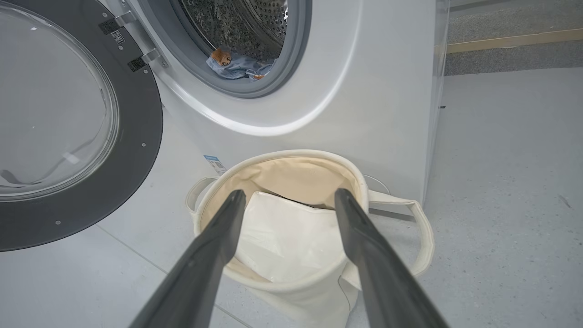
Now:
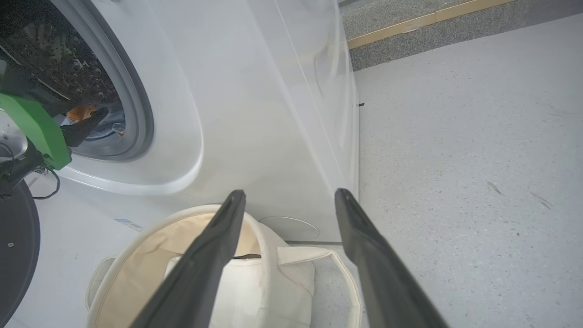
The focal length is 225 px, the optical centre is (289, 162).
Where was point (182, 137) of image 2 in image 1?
[314, 84]
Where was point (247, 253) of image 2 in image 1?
[320, 203]
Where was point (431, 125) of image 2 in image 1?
[512, 137]
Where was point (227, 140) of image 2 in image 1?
[358, 88]
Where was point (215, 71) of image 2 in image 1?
[384, 29]
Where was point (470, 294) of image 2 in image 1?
[522, 282]
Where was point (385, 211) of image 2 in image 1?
[450, 200]
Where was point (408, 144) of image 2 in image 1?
[484, 149]
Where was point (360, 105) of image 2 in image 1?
[442, 107]
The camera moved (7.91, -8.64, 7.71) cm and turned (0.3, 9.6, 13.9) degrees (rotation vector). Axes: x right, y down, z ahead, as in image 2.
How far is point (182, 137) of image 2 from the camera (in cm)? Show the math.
In image 1: (314, 84)
Lens distortion: small
With the camera's turn undone = (314, 84) rotated by (-0.3, -9.6, -13.9) degrees = (257, 86)
Disparity in x = 257 − 182 = 75 px
Pixels from centre = 257 − 289 = -32 px
Depth = (focal length × move right − pixels from centre × move ahead) / disparity = (225 × 7.91 − (-32) × 7.71) / 75 = (1779.75 − (-246.72)) / 75 = 2026.47 / 75 = 27.0 cm
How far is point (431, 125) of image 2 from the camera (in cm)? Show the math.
In image 1: (512, 137)
Lens distortion: too large to triangulate
Depth by eye ≈ 52.4 cm
